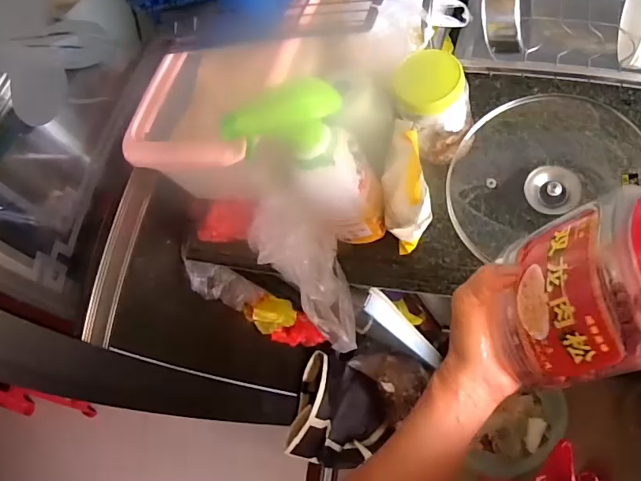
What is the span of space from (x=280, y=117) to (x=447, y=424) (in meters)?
0.269

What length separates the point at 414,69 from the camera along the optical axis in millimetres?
450

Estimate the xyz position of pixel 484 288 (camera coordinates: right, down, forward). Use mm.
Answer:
(115, 34, 326)

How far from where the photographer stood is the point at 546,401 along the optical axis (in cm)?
87.9

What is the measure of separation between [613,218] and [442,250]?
0.275 metres

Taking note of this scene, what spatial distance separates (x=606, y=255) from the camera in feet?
0.784

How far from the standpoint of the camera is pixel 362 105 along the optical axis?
1.620 ft

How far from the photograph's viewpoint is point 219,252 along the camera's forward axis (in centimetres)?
63.2

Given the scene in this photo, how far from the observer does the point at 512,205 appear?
1.649ft

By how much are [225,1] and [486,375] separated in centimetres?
40.8

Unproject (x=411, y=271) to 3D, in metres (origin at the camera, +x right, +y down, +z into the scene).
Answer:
(0.097, 0.033, 0.512)

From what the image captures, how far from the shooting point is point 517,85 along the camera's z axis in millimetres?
556

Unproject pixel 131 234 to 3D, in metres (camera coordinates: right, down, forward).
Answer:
(-0.248, -0.008, 0.591)

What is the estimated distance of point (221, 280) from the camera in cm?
76.3

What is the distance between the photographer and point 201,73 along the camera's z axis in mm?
574
